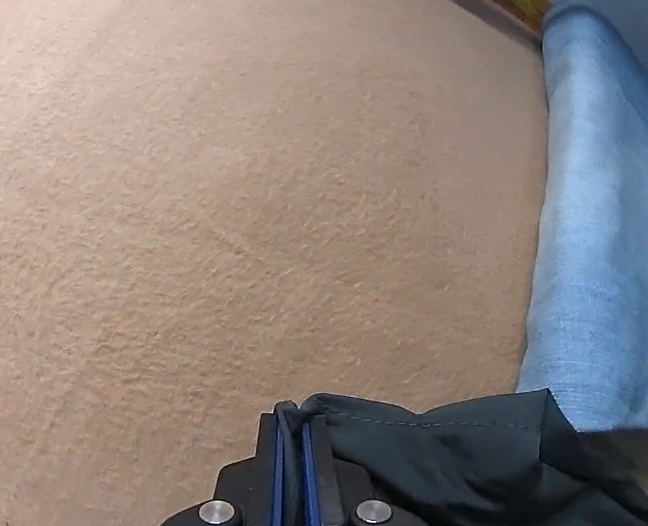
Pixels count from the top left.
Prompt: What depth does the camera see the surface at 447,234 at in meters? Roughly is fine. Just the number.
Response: 0.18

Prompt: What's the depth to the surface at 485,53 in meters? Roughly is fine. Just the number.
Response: 0.23

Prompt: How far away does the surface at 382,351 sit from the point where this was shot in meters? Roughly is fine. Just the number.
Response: 0.16

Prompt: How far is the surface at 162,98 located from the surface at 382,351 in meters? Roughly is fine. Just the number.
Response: 0.13

